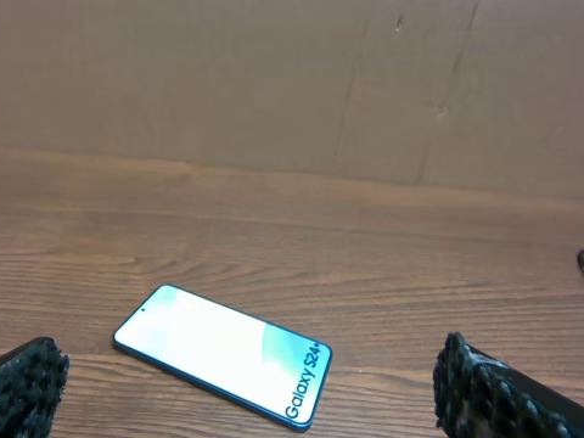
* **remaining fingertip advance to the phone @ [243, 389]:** 12 cm
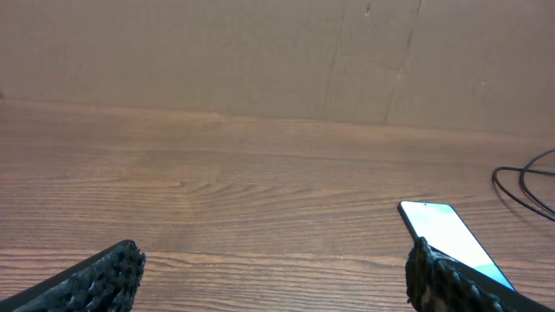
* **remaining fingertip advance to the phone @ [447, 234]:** 19 cm
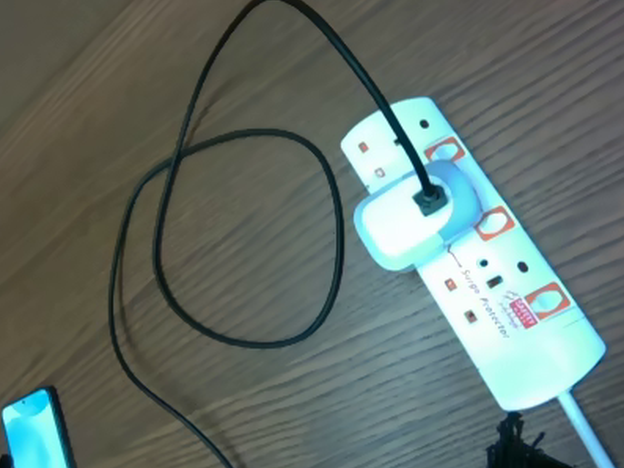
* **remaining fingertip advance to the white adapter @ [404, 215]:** 21 cm
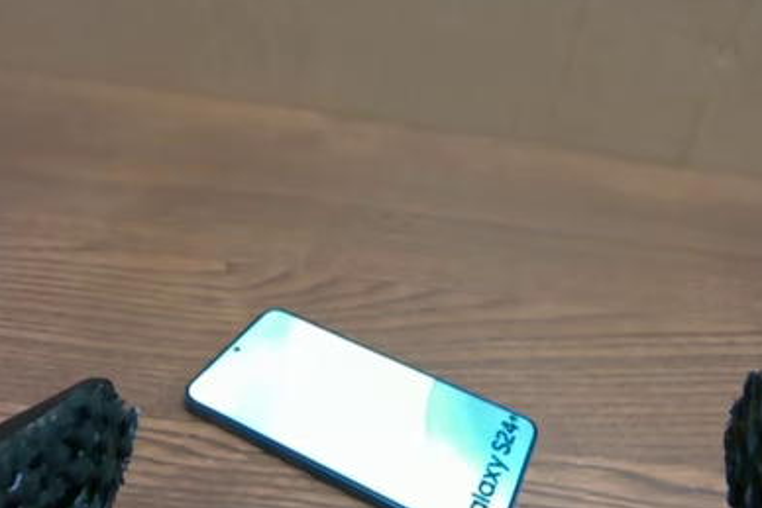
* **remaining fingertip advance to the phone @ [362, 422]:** 15 cm
